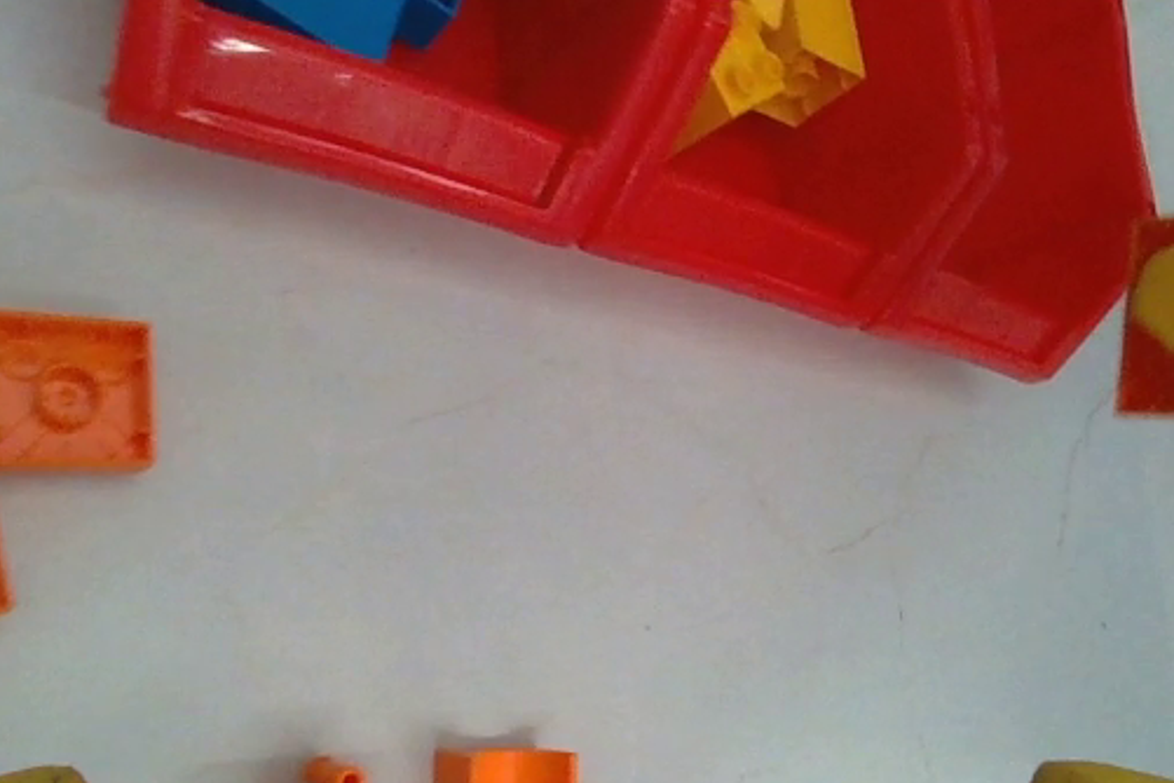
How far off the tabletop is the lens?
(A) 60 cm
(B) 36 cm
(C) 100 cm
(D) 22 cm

D

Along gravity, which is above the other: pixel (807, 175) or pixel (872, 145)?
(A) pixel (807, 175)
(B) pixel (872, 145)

B

